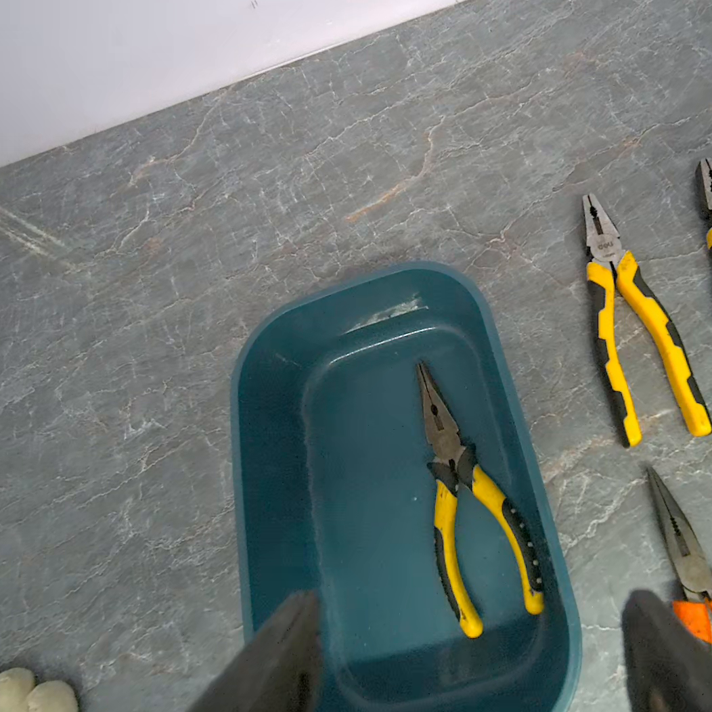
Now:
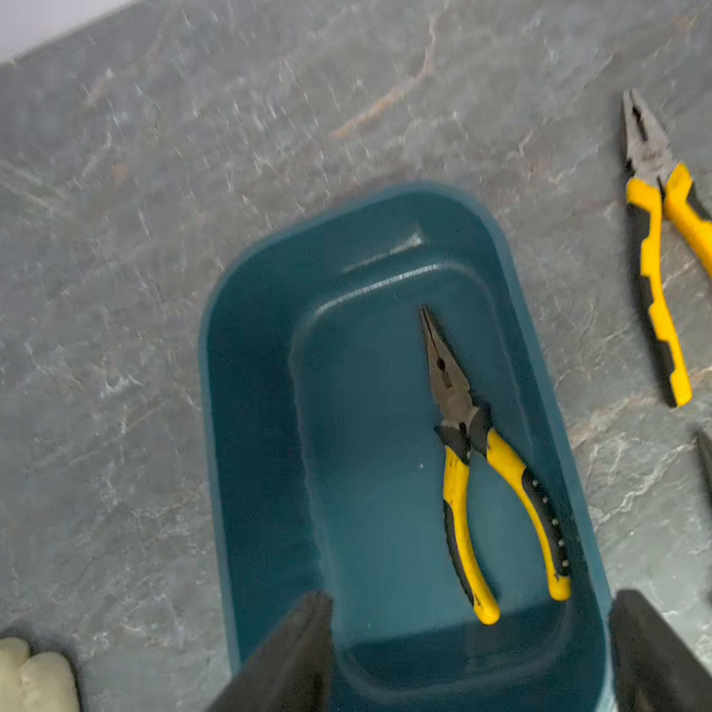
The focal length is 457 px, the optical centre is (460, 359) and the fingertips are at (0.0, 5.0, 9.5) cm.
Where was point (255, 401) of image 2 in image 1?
[273, 439]
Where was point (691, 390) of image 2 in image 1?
[641, 433]
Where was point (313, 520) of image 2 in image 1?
[317, 549]
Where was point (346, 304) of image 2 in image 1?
[353, 358]
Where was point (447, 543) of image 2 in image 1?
[437, 566]
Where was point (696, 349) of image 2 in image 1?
[645, 399]
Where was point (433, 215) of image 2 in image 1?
[430, 286]
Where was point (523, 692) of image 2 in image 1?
[500, 700]
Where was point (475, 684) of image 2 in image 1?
[459, 694]
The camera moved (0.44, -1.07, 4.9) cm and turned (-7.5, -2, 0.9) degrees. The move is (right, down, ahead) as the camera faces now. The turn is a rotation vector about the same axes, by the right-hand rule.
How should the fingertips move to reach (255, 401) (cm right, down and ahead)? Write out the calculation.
Match in image 1: (273, 439)
Lens distortion: small
Corrected for the turn = (273, 439) rotated by (7.5, 2, -0.9) degrees = (295, 380)
Disparity in x = 295 − 255 = 40 px
Pixels from centre = 295 − 460 = -165 px
Depth = (focal length × move right − pixels from centre × move ahead) / disparity = (457 × 0.44 − (-165) × 4.9) / 40 = (201.08 − (-808.5)) / 40 = 1009.58 / 40 = 25.2 cm
Right of the camera ≈ -11.3 cm
Down from the camera ≈ 2.1 cm
From the fingertips = (right, down, depth) − fingertips = (-11.3, 2.1, 25.2) − (0.0, 5.0, 9.5) = (-11.3, -2.9, 15.7) cm
Between the fingers? no
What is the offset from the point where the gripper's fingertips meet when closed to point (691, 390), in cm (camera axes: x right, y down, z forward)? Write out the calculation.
Match in image 1: (641, 433)
Lens distortion: small
Corrected for the turn = (641, 433) rotated by (7.5, 2, -0.9) degrees = (658, 370)
Disparity in x = 658 − 691 = -33 px
Pixels from centre = 658 − 460 = 198 px
Depth = (focal length × move right − pixels from centre × move ahead) / disparity = (457 × 0.44 − 198 × 4.9) / (-33) = (201.08 − 970.2) / (-33) = -769.12 / (-33) = 23.3 cm
Right of the camera = (x − centre x) × depth / focal length = (691 − 460) × 23.3 / 457 = 11.8 cm
Down from the camera = (y − centre y) × depth / focal length = (390 − 359) × 23.3 / 457 = 1.6 cm
From the fingertips = (right, down, depth) − fingertips = (11.8, 1.6, 23.3) − (0.0, 5.0, 9.5) = (11.8, -3.4, 13.8) cm
Between the fingers? no
